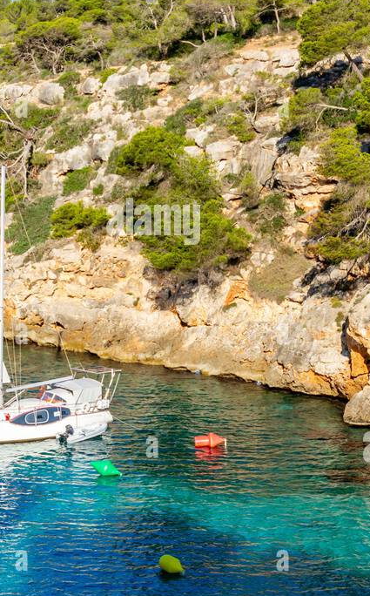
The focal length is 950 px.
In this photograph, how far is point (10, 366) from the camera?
2740 inches

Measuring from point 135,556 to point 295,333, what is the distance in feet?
96.1

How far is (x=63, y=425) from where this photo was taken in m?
52.8

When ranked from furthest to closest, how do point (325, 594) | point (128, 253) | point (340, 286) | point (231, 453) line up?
point (128, 253)
point (340, 286)
point (231, 453)
point (325, 594)

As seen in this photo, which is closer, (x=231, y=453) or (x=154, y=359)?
(x=231, y=453)

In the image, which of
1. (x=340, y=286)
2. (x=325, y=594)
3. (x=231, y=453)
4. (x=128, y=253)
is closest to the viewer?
(x=325, y=594)

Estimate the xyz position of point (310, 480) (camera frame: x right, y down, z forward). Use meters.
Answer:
(6.14, 8.94, 47.35)

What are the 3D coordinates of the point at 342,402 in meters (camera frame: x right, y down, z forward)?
(10.07, 6.64, 61.57)

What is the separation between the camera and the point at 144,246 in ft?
246

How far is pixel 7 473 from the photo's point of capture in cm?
4797

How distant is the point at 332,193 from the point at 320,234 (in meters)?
3.15

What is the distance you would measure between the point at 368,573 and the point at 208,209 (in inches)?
1571

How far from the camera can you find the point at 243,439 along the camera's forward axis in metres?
53.5

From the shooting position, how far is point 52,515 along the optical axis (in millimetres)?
42595

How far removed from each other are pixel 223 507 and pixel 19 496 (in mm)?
9533

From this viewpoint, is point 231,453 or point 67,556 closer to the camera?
point 67,556

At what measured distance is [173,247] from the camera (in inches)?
2792

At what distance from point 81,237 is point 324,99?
22.9m

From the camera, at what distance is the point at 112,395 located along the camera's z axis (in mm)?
60905

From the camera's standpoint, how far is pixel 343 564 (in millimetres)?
38373

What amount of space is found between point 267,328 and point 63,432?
2054 centimetres

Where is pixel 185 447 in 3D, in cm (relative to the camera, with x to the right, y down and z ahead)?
(-1, 811, 5218)

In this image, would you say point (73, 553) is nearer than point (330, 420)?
Yes
